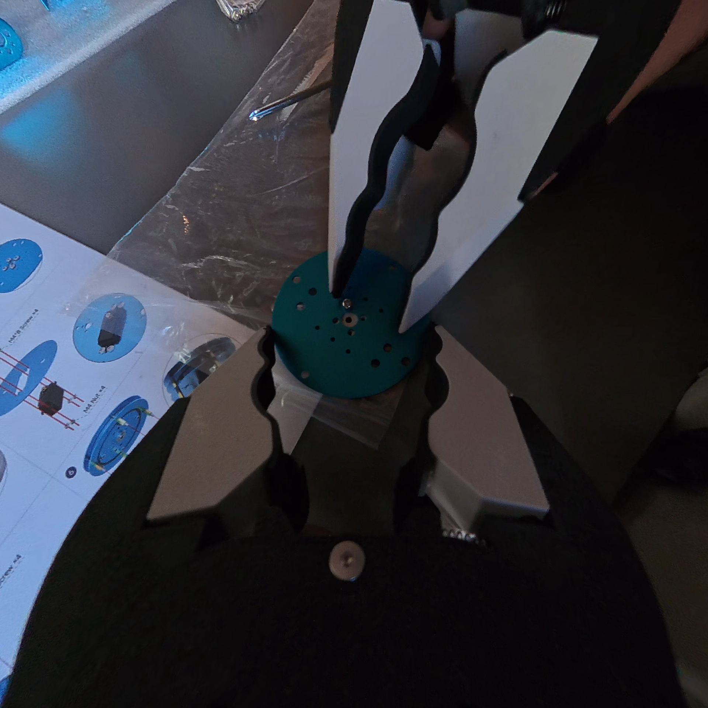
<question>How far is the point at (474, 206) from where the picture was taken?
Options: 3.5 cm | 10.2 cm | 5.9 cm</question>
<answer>10.2 cm</answer>
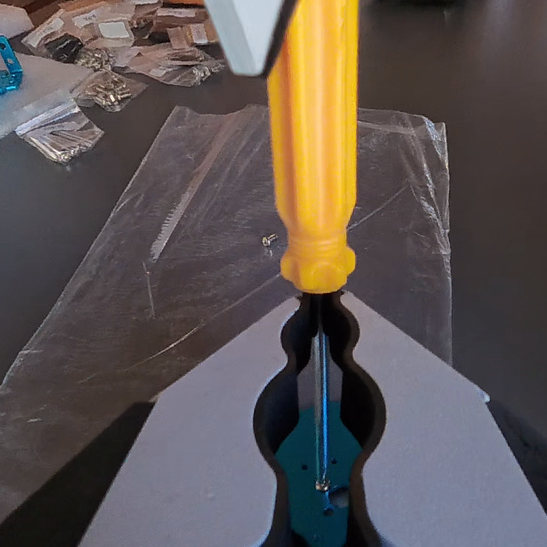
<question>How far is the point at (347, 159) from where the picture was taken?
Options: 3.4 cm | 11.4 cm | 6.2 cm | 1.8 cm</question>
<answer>11.4 cm</answer>
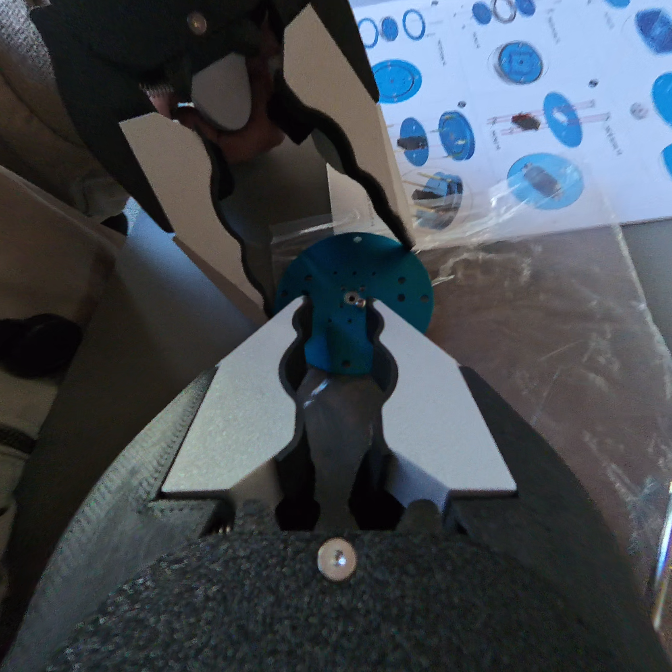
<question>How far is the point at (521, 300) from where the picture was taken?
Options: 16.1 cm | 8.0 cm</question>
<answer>16.1 cm</answer>
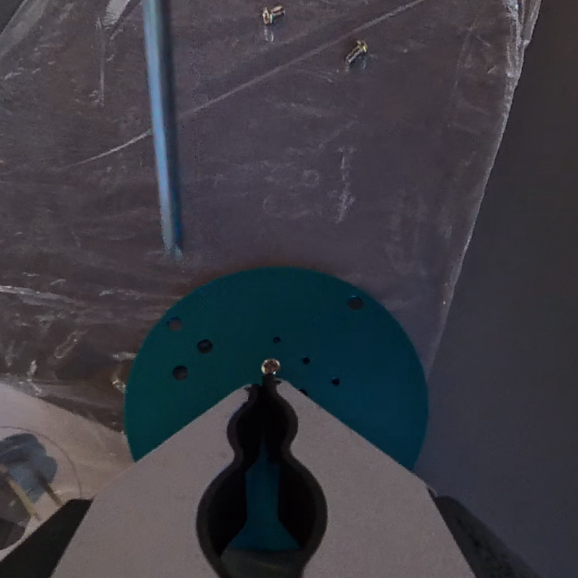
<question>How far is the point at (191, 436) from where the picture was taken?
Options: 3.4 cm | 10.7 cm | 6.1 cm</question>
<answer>10.7 cm</answer>
